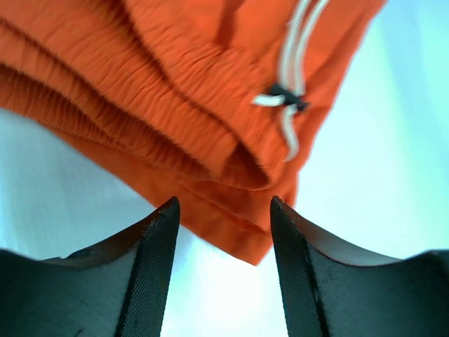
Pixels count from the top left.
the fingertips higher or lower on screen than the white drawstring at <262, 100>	Lower.
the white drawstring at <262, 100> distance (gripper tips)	2.4 inches.
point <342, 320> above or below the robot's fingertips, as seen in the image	Below.
